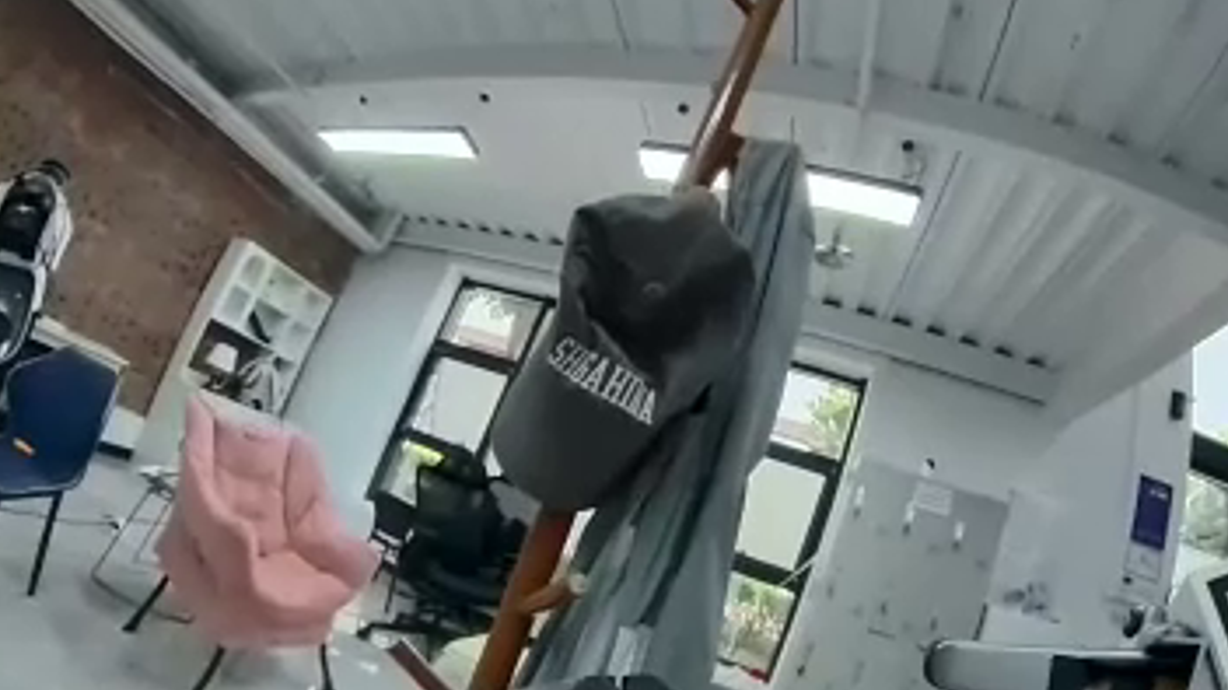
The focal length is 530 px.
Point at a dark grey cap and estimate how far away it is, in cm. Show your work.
Location: (655, 281)
Endpoints: (570, 508), (692, 194)
Span in pixels = √((692 − 570)² + (508 − 194)²) = 337 px
Real span ≈ 25.8 cm
Distance = focal length × real span ÷ span in pixels = 530 × 25.8 ÷ 337 = 40.6 cm
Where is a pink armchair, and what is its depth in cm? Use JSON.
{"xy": [250, 569], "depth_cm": 129.4}
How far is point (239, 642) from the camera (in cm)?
131.7
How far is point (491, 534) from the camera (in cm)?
312.9
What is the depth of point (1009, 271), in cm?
243.4
